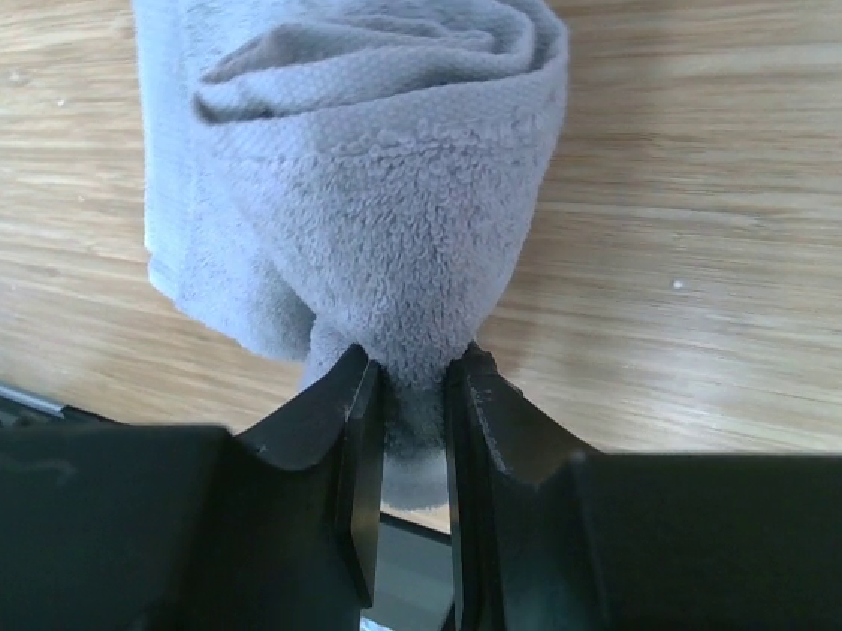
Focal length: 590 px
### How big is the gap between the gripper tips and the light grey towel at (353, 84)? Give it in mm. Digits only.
70

